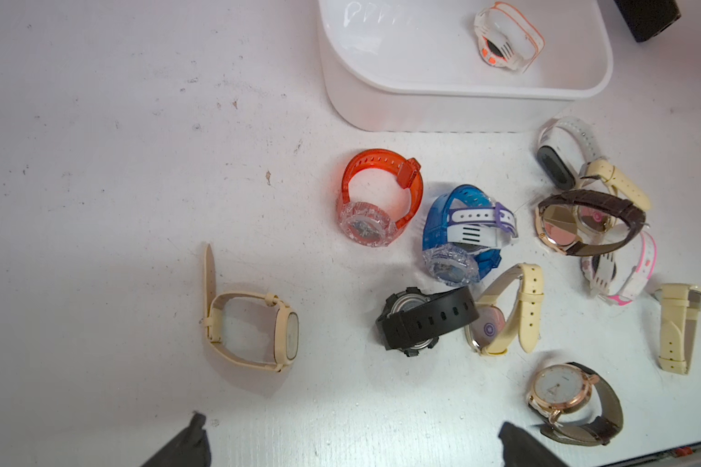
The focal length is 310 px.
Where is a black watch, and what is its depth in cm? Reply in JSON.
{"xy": [420, 316], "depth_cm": 18.6}
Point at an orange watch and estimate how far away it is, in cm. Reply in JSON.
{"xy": [368, 226], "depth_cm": 21.7}
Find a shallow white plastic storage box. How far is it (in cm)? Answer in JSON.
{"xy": [414, 67], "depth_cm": 28.7}
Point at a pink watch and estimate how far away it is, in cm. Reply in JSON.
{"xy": [598, 267], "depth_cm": 27.3}
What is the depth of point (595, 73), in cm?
25.9
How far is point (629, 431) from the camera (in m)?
0.262
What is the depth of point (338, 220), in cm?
24.2
